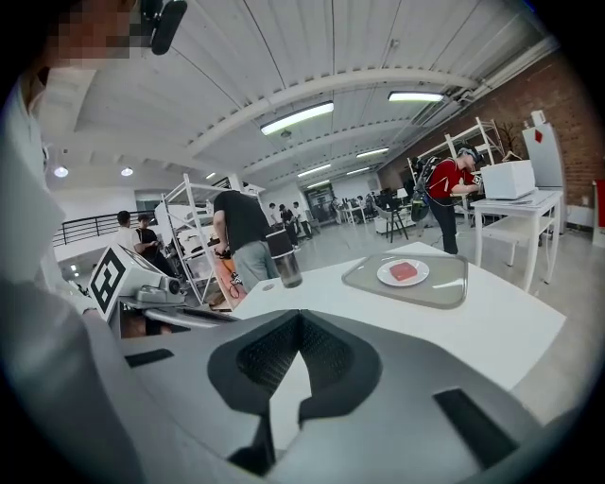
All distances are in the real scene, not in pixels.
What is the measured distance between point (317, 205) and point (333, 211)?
635 millimetres

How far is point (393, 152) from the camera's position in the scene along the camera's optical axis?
4608 millimetres

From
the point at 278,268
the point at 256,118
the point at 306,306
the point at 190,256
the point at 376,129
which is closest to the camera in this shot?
the point at 306,306

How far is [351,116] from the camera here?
2530mm

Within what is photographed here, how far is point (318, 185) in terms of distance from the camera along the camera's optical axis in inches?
199.67

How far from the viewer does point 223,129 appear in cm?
171.8

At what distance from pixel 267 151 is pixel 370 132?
110.91 inches

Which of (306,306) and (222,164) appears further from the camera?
(222,164)

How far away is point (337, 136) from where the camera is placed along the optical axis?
3224 millimetres

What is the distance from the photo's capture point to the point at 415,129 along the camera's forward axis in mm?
3072

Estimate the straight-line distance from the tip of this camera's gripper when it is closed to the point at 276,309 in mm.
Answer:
368

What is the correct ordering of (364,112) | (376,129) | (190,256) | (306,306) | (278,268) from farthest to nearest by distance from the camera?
1. (376,129)
2. (364,112)
3. (190,256)
4. (278,268)
5. (306,306)

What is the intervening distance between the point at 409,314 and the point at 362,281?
0.612 ft

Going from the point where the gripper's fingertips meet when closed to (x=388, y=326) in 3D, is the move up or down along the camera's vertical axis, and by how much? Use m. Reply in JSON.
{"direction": "down", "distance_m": 0.122}

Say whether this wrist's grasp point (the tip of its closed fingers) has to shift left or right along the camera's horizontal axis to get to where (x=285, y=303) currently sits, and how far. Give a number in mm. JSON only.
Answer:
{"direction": "left", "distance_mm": 47}

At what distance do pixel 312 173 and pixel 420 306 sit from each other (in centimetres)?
541.7

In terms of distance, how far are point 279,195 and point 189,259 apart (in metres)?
4.016

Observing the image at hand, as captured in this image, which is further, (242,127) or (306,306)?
(242,127)

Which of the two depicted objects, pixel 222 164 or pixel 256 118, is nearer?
pixel 256 118

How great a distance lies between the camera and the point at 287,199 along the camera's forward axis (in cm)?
513.6

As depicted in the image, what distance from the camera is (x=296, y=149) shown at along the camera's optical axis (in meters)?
3.451

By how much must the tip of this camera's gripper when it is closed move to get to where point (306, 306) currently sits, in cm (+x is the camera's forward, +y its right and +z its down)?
(29.0, 2.2, 14.4)

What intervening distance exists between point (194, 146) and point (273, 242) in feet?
8.996

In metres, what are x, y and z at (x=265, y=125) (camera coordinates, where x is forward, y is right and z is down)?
(1.826, -0.563, -1.770)

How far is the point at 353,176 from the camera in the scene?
197.46 inches

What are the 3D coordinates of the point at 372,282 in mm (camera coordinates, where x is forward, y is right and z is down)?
(394, 215, 128)

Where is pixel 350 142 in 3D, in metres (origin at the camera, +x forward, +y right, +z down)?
(3.814, 1.512, -3.031)
